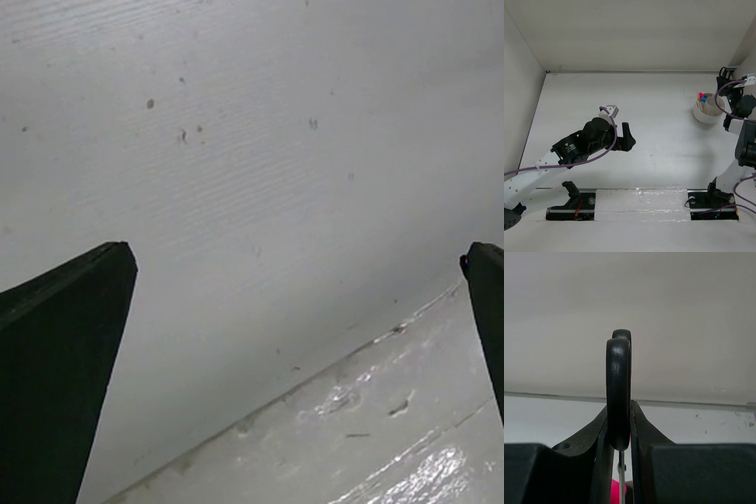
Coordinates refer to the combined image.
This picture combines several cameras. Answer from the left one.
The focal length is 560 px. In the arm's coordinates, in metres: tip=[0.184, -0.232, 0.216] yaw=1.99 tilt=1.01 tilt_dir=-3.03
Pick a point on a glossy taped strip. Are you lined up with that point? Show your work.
Glossy taped strip: pixel (403, 442)
Spot straight below the gripper: (164, 237)
Offset right in the image ≈ 0.173 m
Offset up in the image ≈ -0.154 m
Image right, in the arm's axes = (cos(yaw), sin(yaw)) = (cos(1.99), sin(1.99)) = (-0.407, 0.913)
Image up, in the arm's axes = (-sin(yaw), cos(yaw)) = (-0.913, -0.407)
Move = offset right × image right + offset up × image up = 0.173 × (-0.407, 0.913) + (-0.154) × (-0.913, -0.407) = (0.070, 0.221) m
Target = tip + move = (0.184, -0.232) + (0.070, 0.221) = (0.254, -0.011) m
Distance to move = √(0.070² + 0.221²) = 0.232 m
Lined up (within 0.02 m)? 0.232 ≥ 0.02, so no
